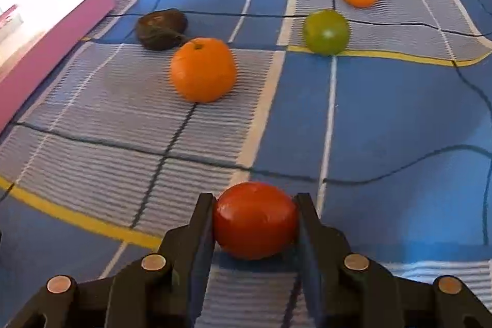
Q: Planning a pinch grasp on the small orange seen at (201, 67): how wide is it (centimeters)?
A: 3.9cm
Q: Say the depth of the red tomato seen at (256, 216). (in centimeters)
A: 10.2cm
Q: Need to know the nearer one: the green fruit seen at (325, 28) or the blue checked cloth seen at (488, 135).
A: the blue checked cloth
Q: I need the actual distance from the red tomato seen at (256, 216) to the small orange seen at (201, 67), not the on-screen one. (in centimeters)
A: 9.6cm
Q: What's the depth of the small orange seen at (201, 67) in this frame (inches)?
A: 6.7in
